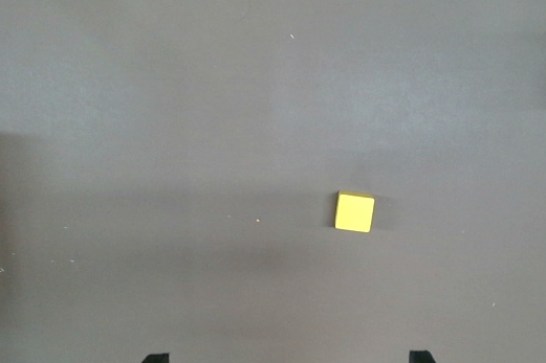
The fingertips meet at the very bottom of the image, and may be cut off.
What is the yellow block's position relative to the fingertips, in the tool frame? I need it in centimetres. Right by 6.8 cm, up by 1.8 cm, forward by 41.4 cm
